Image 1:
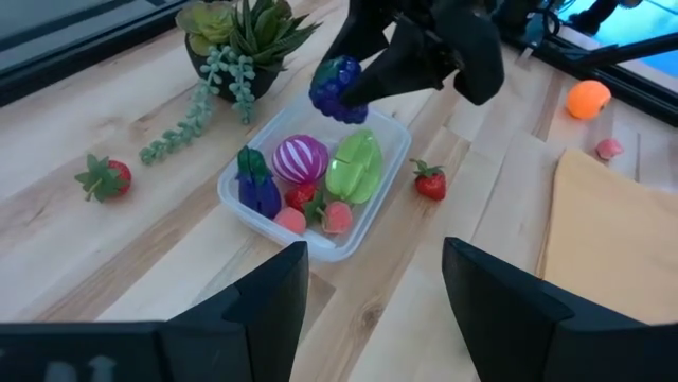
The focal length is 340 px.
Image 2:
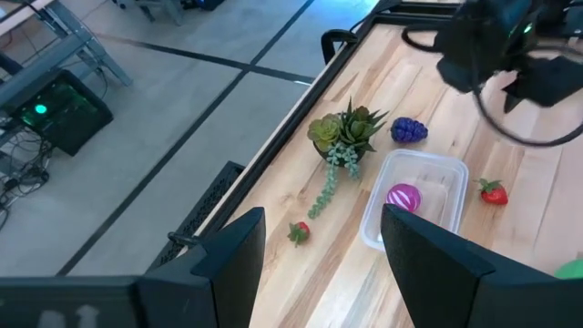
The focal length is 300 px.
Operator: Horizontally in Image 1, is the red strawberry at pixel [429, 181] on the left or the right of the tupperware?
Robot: right
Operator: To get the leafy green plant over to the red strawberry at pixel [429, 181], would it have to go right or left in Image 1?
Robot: right
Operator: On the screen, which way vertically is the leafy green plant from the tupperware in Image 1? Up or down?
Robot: up
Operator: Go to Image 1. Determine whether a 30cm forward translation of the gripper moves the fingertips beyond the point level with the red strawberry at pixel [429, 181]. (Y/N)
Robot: Y
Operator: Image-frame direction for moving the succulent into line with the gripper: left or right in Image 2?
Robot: left
